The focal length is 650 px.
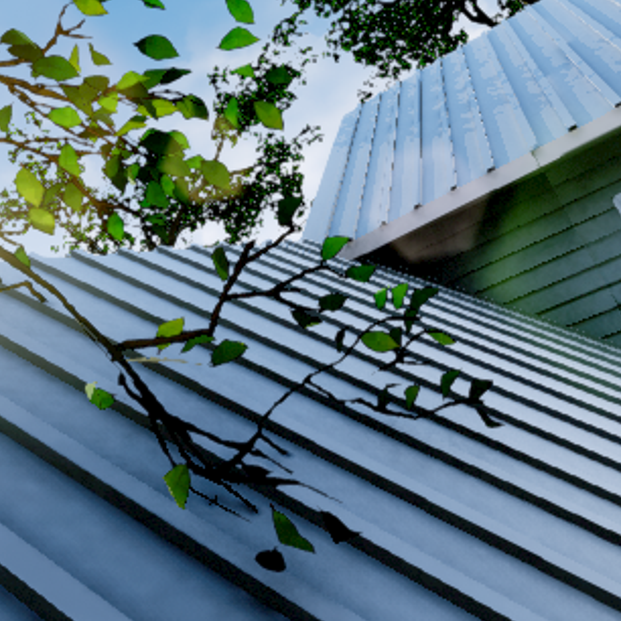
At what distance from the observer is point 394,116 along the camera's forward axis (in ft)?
36.2

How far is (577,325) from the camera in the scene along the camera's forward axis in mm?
7674

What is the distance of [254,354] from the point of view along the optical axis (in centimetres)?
398

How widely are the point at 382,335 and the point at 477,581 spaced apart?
3.52 ft

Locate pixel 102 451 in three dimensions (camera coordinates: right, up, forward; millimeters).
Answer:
(-770, -489, 2541)

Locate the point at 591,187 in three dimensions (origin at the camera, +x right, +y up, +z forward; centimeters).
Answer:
(322, 145, 736)

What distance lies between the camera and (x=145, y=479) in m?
2.46

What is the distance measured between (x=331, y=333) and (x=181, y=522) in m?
2.73

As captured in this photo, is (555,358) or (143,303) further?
(555,358)

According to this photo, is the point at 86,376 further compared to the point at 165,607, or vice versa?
the point at 86,376

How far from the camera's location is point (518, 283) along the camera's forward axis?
786 cm

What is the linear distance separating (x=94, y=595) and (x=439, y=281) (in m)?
6.83

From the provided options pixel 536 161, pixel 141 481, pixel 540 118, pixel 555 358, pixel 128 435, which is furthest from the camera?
pixel 540 118

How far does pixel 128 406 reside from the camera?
9.24 feet

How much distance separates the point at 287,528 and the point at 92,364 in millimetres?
1499

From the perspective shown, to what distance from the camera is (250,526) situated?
240 centimetres

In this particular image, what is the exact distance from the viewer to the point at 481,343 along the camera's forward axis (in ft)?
18.6

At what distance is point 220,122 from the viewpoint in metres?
15.7

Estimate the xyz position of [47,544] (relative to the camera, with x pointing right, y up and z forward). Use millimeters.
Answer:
(-753, -639, 2020)

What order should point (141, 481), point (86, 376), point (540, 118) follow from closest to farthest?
1. point (141, 481)
2. point (86, 376)
3. point (540, 118)

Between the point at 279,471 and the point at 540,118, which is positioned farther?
the point at 540,118

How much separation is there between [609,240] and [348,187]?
12.4 ft

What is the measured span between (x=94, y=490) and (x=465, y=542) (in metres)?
1.40
